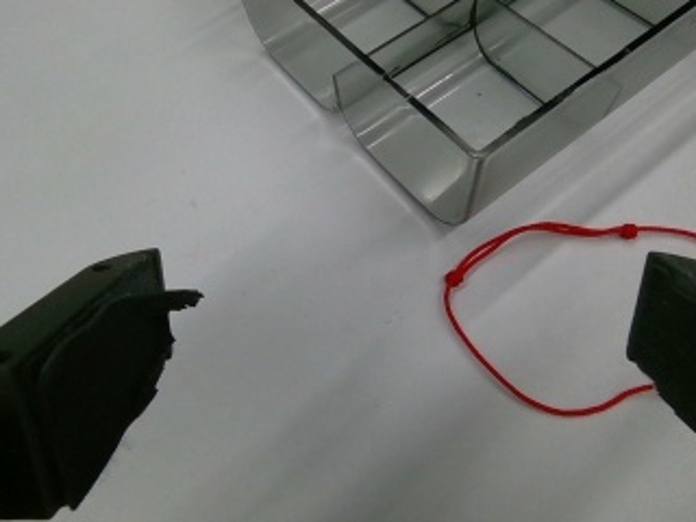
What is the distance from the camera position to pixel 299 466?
0.13 metres

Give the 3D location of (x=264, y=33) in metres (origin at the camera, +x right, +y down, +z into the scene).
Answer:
(-0.032, -0.087, 0.180)

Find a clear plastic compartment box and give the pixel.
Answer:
(468, 98)

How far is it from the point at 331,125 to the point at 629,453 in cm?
13.9

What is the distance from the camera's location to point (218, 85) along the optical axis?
18.8 cm

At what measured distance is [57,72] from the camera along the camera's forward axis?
0.20 metres

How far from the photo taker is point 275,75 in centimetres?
18.7

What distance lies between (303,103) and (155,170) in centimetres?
6.0

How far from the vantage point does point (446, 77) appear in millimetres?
173

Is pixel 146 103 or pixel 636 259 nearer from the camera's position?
pixel 636 259

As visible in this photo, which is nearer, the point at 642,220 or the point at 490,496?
the point at 490,496

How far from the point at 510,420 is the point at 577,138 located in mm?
99

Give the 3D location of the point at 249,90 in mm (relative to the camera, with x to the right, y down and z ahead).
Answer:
(-38, -67, 185)

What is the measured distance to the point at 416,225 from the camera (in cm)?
15.3

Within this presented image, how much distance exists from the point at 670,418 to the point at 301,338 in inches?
4.08

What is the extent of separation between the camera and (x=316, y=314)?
0.473 ft

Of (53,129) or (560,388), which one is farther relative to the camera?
(53,129)

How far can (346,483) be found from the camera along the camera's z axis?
0.12 metres
